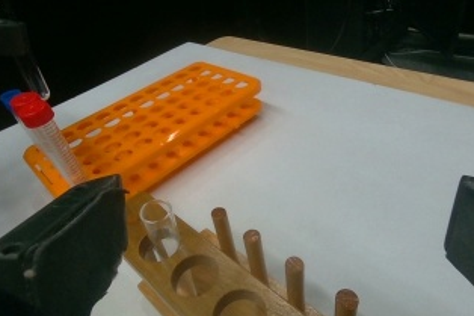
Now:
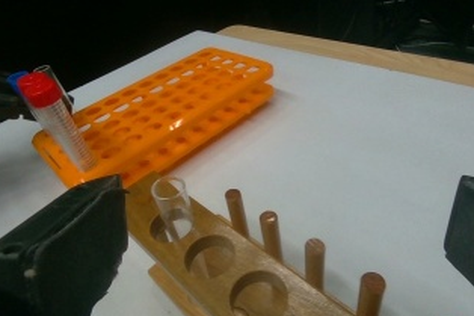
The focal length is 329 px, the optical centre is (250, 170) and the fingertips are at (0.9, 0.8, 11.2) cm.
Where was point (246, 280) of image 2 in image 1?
[230, 298]
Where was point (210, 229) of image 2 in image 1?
[196, 248]
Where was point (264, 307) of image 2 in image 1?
out of view
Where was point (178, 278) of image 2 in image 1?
[165, 297]
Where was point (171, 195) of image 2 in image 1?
[159, 218]
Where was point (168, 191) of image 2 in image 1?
[156, 213]
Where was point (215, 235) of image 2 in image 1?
[200, 254]
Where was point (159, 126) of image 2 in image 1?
[150, 140]
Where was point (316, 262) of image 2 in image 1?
[295, 279]
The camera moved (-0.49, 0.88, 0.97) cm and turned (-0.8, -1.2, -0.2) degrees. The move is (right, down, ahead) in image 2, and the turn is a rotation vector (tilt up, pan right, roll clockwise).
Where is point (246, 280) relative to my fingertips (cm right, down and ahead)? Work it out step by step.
In image 1: (230, 298)
Lens distortion: small
Corrected for the turn = (230, 298) rotated by (0.8, 1.2, 0.2) degrees = (237, 293)
Parallax in y = 293 - 280 = 13 px
Pixels from centre = 293 - 170 = 123 px
Depth = (focal length * move down - pixels from centre * move ahead) / parallax = (329 * 0.88 - 123 * 0.97) / 13 = (289.52 - 119.31) / 13 = 170.21 / 13 = 13.1 cm
Right of the camera = (x - centre x) * depth / focal length = (246 - 250) * 13.1 / 329 = -0.2 cm
Down from the camera = (y - centre y) * depth / focal length = (280 - 170) * 13.1 / 329 = 4.4 cm
Offset = (right, down, depth) - fingertips = (-0.2, 4.4, 13.1) - (0.9, 0.8, 11.2) = (-1.1, 3.6, 1.9) cm
Between the fingers? no
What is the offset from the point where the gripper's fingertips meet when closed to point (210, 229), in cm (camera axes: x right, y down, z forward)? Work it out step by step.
In image 1: (196, 248)
Lens distortion: small
Corrected for the turn = (196, 248) rotated by (0.8, 1.2, 0.2) degrees = (203, 243)
Parallax in y = 243 - 229 = 14 px
Pixels from centre = 243 - 170 = 73 px
Depth = (focal length * move down - pixels from centre * move ahead) / parallax = (329 * 0.88 - 73 * 0.97) / 14 = (289.52 - 70.81) / 14 = 218.71 / 14 = 15.6 cm
Right of the camera = (x - centre x) * depth / focal length = (210 - 250) * 15.6 / 329 = -1.9 cm
Down from the camera = (y - centre y) * depth / focal length = (229 - 170) * 15.6 / 329 = 2.8 cm
Offset = (right, down, depth) - fingertips = (-1.9, 2.8, 15.6) - (0.9, 0.8, 11.2) = (-2.8, 2.0, 4.4) cm
Between the fingers? no
